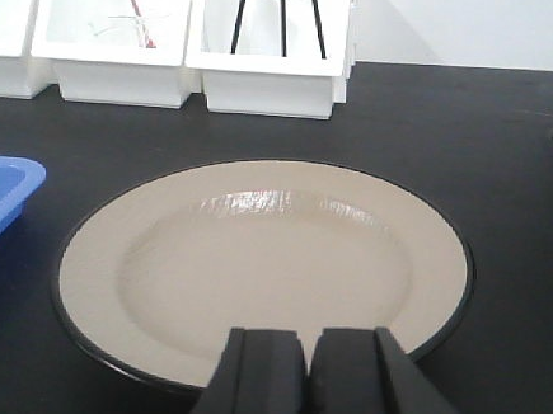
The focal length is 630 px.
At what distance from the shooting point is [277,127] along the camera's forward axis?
631mm

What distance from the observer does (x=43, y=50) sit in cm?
64.4

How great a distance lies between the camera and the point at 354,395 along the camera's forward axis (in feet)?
0.310

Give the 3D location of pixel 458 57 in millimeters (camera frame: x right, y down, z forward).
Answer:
(233, -192, 800)

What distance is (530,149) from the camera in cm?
58.3

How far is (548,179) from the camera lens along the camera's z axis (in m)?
0.530

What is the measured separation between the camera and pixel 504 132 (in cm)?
61.9

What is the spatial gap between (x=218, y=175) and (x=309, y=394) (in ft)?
1.132

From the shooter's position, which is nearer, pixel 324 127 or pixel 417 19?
pixel 324 127

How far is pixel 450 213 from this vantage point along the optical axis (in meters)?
0.482

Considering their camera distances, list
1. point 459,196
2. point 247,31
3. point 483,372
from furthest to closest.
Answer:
point 247,31 > point 459,196 > point 483,372

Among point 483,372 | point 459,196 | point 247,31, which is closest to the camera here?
point 483,372

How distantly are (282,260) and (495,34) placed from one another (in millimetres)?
537

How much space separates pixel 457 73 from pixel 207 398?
74.9 centimetres

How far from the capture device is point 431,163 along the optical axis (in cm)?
56.1

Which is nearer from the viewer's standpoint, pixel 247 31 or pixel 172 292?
pixel 172 292

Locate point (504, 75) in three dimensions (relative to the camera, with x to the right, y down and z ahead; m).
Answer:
(0.281, -0.162, 0.768)

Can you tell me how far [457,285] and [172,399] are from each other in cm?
15.9

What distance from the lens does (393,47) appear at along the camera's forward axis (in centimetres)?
80.8

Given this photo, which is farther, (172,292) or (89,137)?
(89,137)

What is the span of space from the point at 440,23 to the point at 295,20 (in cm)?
18.7

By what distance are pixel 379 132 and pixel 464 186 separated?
0.126m

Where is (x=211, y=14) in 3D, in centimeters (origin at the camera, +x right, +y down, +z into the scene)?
(-6.5, -19.6, 64.7)
